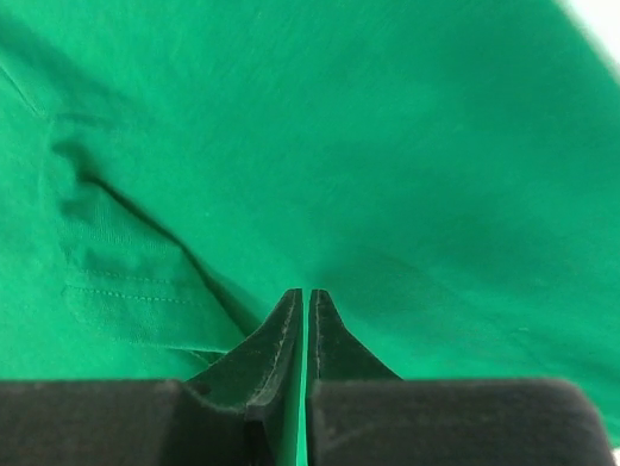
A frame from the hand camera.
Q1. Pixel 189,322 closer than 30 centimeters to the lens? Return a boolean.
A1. True

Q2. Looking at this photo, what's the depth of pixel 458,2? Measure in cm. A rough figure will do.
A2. 11 centimeters

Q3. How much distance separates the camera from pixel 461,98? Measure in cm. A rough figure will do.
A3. 12 centimeters

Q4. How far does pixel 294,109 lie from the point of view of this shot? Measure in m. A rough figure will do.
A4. 0.13 meters

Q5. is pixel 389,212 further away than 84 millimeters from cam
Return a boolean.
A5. True

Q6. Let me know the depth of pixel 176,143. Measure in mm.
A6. 143 millimeters

